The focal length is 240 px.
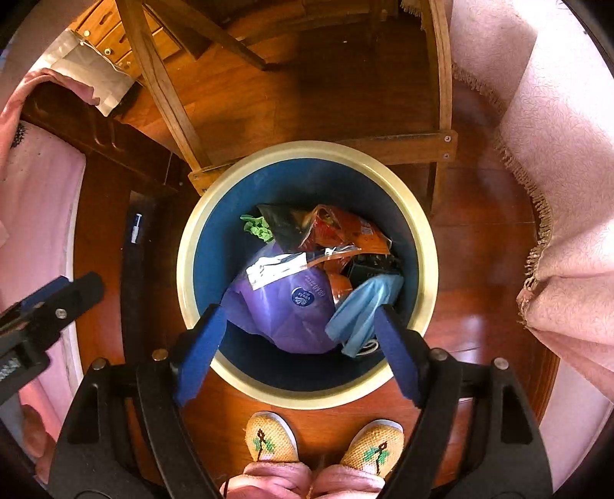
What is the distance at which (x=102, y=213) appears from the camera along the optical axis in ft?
1.251

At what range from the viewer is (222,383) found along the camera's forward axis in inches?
19.01

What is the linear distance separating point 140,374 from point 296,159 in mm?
233

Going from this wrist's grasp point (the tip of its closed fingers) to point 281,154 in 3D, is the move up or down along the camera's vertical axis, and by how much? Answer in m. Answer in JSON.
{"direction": "up", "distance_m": 0.127}

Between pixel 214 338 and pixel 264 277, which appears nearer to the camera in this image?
pixel 214 338

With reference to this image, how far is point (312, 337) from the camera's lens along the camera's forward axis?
269mm

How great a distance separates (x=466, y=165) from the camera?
0.425 metres

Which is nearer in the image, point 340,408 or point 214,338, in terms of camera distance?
point 214,338

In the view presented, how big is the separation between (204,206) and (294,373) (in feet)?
0.715

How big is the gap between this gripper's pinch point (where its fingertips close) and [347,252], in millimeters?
139

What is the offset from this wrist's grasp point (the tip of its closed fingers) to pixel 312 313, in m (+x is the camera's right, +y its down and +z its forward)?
(0.017, 0.050, 0.139)

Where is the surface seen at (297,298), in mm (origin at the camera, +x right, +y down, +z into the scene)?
(0, 68, 267)

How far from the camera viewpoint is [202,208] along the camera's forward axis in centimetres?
24.8

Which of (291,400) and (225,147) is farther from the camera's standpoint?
(225,147)

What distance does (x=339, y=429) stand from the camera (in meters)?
0.394

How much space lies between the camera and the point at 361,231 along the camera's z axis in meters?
0.265

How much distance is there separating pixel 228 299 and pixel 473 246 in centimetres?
47.5

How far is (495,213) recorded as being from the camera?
389mm

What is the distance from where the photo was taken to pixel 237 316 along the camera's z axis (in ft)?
0.913

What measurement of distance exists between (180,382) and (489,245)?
0.558 metres

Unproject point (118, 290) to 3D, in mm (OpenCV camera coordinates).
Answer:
(-411, 115, 414)

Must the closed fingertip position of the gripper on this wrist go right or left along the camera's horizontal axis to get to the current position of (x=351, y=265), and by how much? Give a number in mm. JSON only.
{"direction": "right", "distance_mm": 62}

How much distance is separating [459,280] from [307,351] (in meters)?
0.345

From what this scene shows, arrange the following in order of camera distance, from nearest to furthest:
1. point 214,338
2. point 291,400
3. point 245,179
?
point 214,338, point 291,400, point 245,179

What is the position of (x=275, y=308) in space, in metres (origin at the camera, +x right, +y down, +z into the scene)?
(-0.026, 0.078, 0.264)

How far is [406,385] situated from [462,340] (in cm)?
44.1

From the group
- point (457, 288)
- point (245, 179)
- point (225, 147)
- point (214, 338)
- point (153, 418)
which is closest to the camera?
point (153, 418)
